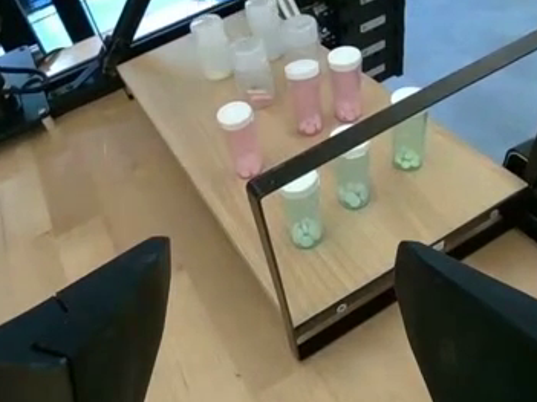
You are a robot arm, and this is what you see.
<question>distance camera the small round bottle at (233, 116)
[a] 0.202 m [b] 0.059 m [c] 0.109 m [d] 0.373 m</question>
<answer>[d]</answer>
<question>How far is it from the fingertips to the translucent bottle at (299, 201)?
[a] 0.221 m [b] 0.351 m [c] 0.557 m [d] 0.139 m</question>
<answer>[a]</answer>
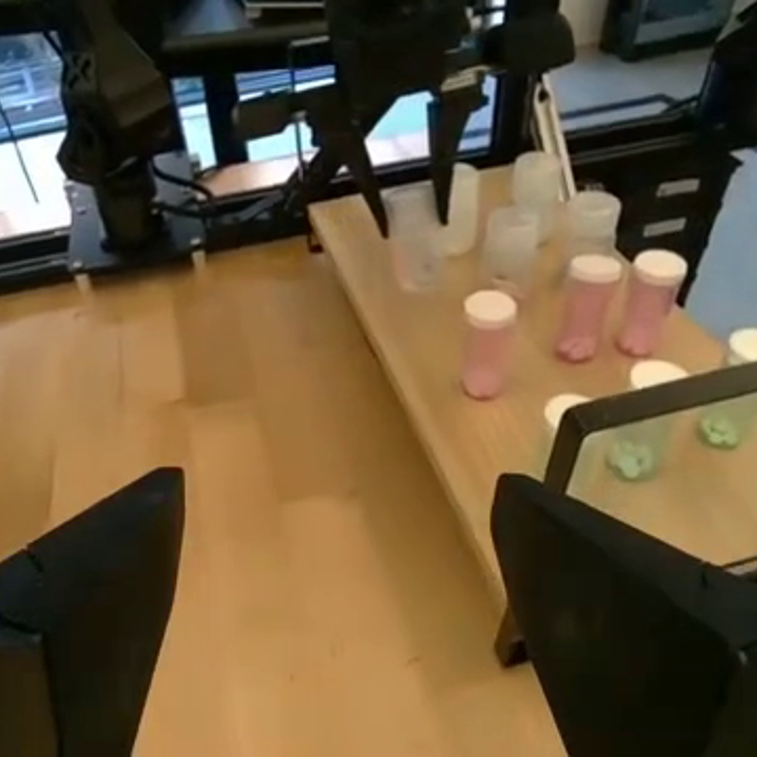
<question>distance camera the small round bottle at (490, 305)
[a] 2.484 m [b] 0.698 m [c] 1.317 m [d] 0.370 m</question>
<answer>[d]</answer>
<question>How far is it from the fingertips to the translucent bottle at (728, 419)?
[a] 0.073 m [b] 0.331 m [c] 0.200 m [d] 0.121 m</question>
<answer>[b]</answer>
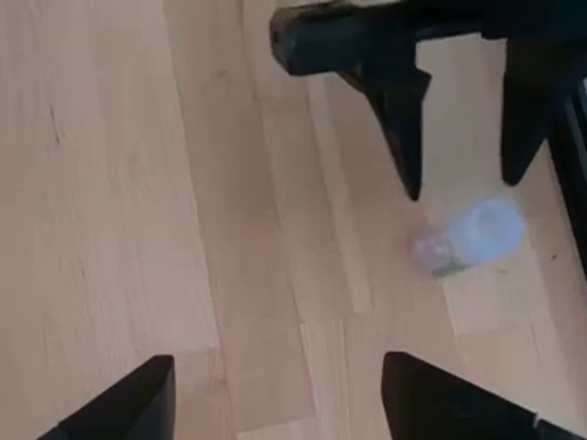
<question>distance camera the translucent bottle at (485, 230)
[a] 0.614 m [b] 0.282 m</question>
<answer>[b]</answer>
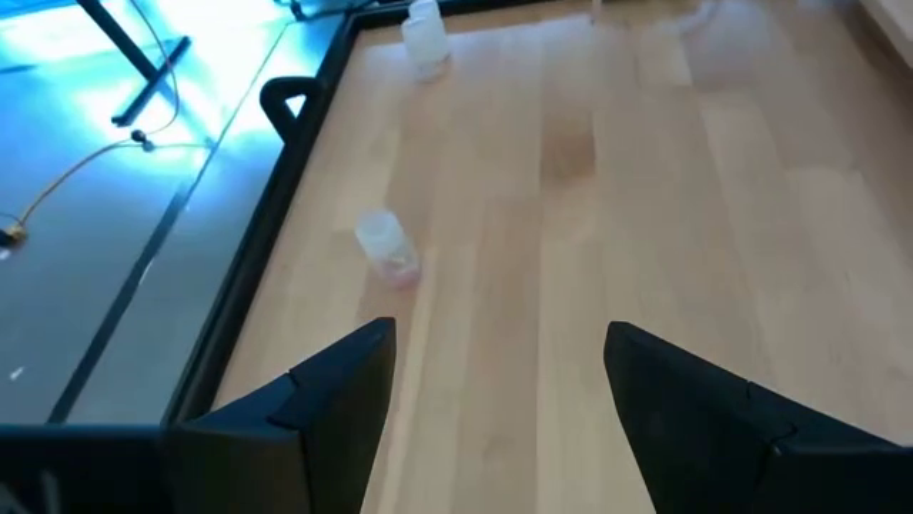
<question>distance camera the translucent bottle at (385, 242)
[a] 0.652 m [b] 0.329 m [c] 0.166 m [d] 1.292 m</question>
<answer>[b]</answer>
